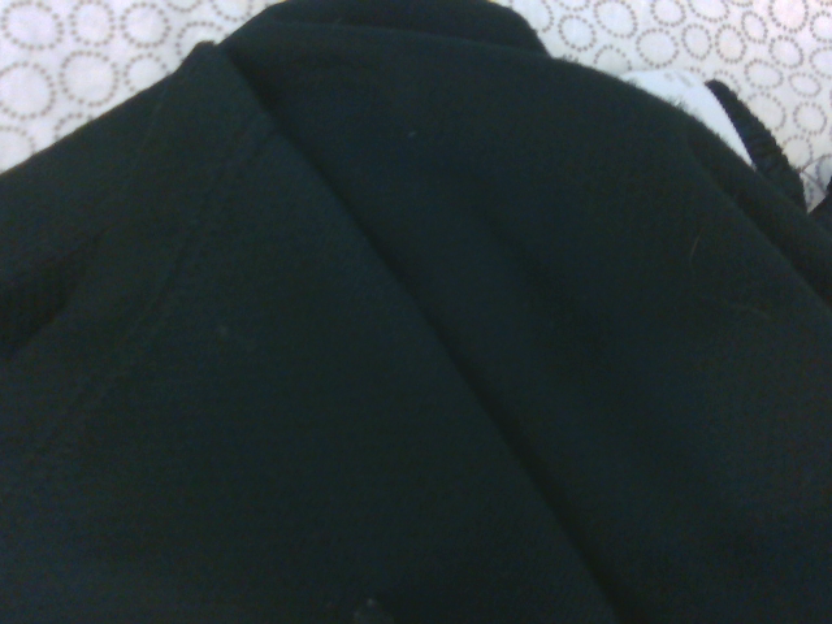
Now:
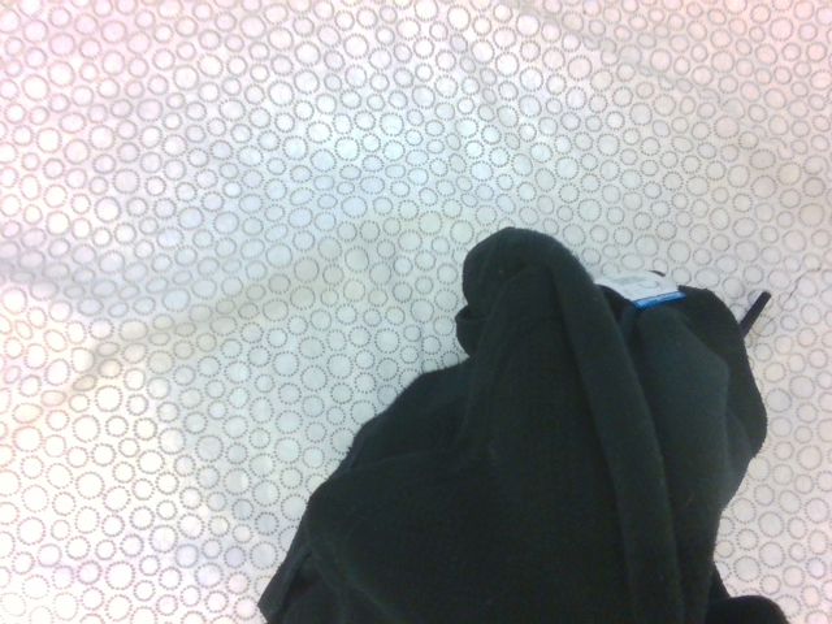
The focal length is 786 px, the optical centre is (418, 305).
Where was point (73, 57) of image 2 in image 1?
out of view
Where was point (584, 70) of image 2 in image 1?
out of view
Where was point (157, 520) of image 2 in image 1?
out of view
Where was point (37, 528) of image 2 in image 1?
out of view
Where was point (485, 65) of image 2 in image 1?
out of view
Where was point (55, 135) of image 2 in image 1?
out of view
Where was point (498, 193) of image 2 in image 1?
out of view
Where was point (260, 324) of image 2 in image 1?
out of view
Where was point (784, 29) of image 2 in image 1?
out of view
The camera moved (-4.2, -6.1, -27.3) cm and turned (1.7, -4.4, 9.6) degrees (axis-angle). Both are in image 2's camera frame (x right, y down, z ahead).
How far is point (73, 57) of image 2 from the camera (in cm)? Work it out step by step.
Match in image 1: out of view, so can't triangulate
Depth by eye ≈ 52.2 cm
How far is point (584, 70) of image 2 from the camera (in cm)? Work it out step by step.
Match in image 1: out of view, so can't triangulate
Depth by eye ≈ 55.8 cm
